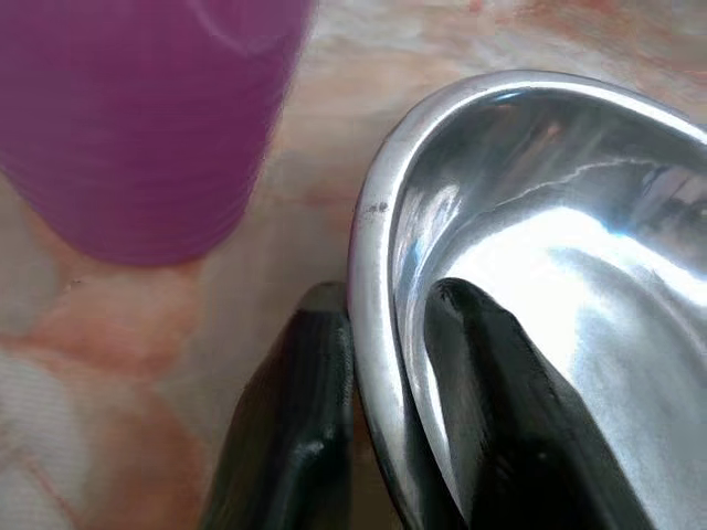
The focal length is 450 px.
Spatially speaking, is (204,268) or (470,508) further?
(204,268)

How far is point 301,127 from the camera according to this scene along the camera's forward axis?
0.539 feet

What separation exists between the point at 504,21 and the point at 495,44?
3.1 centimetres

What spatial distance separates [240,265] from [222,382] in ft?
0.112

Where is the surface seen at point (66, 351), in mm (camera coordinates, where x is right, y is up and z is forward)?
(-68, -20, 105)

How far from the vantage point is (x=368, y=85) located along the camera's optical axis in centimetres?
19.0

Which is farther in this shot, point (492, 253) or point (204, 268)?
point (492, 253)

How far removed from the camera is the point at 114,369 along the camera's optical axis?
0.345 feet

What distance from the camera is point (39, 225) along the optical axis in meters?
0.118

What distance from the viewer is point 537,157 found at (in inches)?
5.85

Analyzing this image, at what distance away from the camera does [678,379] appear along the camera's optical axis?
5.83 inches

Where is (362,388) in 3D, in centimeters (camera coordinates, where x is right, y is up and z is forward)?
(0.1, -2.0, 7.4)

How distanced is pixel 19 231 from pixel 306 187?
0.264 feet

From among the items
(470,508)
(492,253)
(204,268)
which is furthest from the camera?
(492,253)

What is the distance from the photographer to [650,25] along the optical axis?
12.84 inches

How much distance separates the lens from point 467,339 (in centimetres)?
7.4

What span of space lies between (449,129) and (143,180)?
0.076 metres
